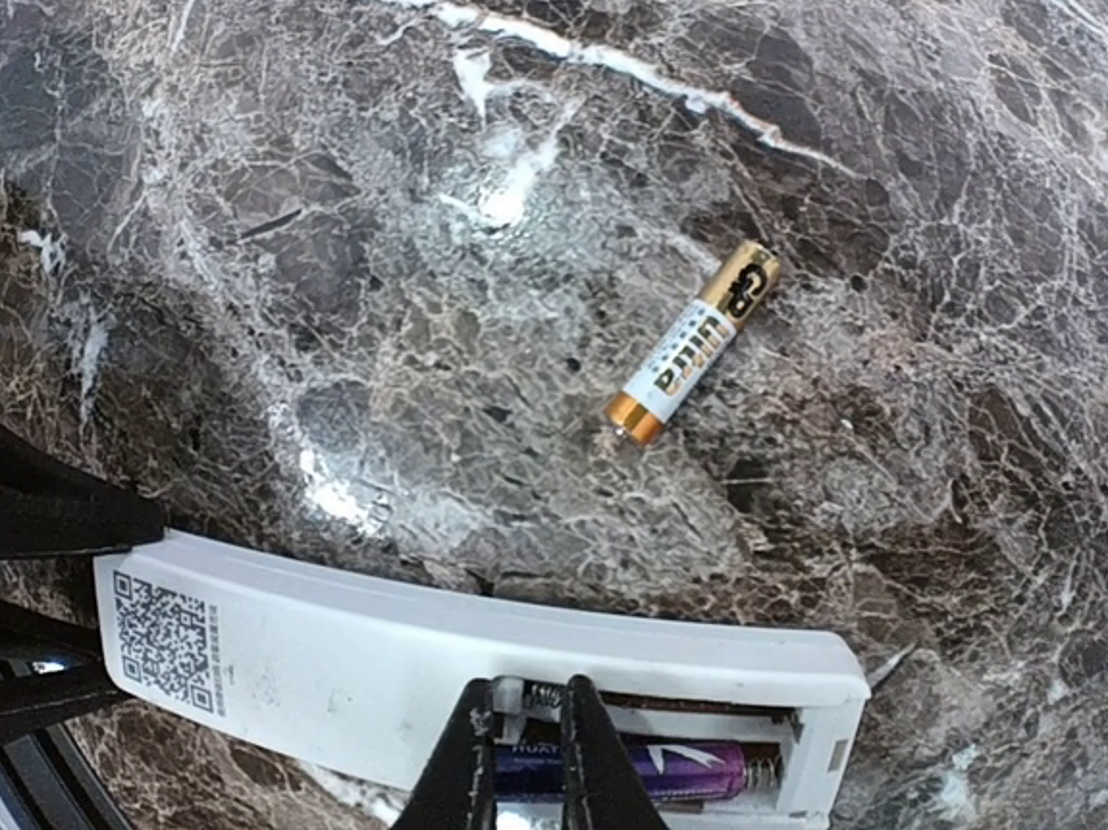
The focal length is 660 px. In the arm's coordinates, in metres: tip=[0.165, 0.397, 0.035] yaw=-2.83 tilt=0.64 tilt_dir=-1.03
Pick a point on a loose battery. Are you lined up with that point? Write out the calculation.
Loose battery: at (694, 368)
Going straight down, the gripper lands at: (531, 697)
Gap right in the image ≈ 0.027 m
Gap up in the image ≈ 0.054 m
Image right, in the arm's axes = (cos(yaw), sin(yaw)) = (cos(-2.83), sin(-2.83)) = (-0.952, -0.307)
Image up, in the arm's axes = (-sin(yaw), cos(yaw)) = (0.307, -0.952)
Move = gap right * image right + gap up * image up = 0.027 * (-0.952, -0.307) + 0.054 * (0.307, -0.952) = (-0.009, -0.060) m
Target = tip + move = (0.165, 0.397) + (-0.009, -0.060) = (0.156, 0.337) m
Length of the move = sqrt((-0.009)^2 + (-0.060)^2) = 0.061 m
Lined up (within 0.02 m)? 0.061 >= 0.02, so no
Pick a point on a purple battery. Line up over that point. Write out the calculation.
Purple battery: at (667, 771)
Going straight down, the gripper lands at: (531, 697)
Gap right in the image ≈ 0.022 m
Gap up in the image ≈ -0.013 m
Image right, in the arm's axes = (cos(yaw), sin(yaw)) = (cos(-2.83), sin(-2.83)) = (-0.952, -0.307)
Image up, in the arm's axes = (-sin(yaw), cos(yaw)) = (0.307, -0.952)
Move = gap right * image right + gap up * image up = 0.022 * (-0.952, -0.307) + (-0.013) * (0.307, -0.952) = (-0.025, 0.006) m
Target = tip + move = (0.165, 0.397) + (-0.025, 0.006) = (0.140, 0.403) m
Length of the move = sqrt((-0.025)^2 + 0.006^2) = 0.026 m
Already lined up (within 0.02 m)? 0.026 >= 0.02, so no
